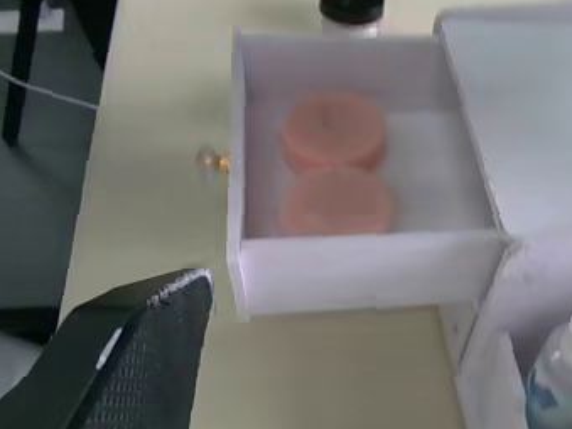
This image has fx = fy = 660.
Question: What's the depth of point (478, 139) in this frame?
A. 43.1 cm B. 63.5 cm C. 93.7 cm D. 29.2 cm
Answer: D

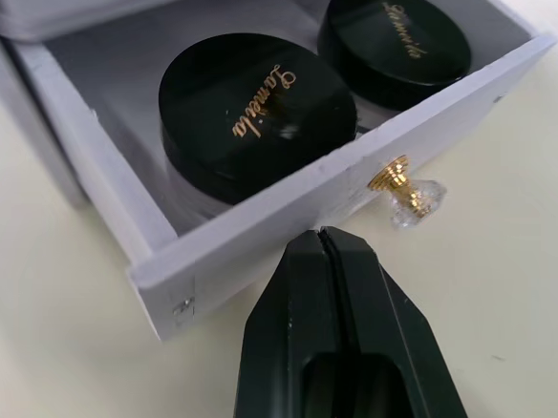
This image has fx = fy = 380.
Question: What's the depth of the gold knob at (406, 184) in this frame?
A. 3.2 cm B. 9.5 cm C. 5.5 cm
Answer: B

